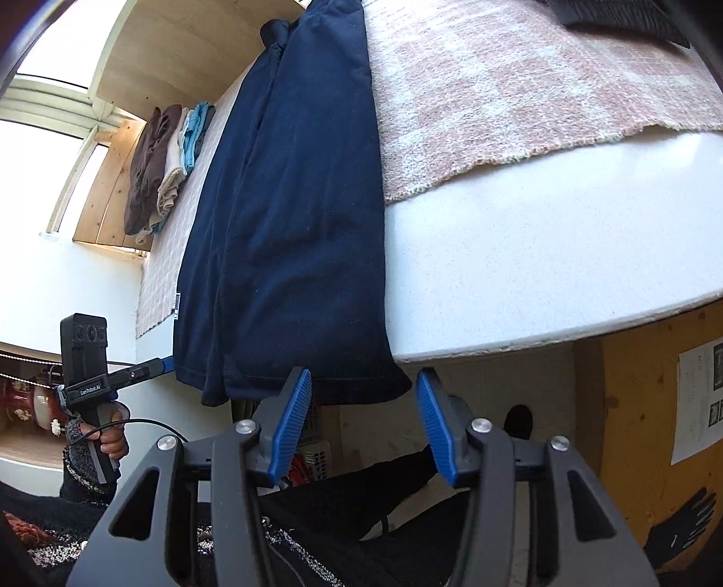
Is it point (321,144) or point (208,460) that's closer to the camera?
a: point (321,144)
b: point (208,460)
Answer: b: point (208,460)
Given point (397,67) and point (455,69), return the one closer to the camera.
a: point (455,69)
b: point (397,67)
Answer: a: point (455,69)
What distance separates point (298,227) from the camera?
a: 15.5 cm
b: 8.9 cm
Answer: a: 15.5 cm
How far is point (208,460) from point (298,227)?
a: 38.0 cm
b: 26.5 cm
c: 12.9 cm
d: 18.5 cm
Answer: c: 12.9 cm
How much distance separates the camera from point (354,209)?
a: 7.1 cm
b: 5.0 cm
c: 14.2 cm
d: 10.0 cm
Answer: c: 14.2 cm
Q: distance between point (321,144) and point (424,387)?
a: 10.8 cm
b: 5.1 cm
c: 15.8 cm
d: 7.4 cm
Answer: c: 15.8 cm
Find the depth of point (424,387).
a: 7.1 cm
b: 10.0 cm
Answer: b: 10.0 cm
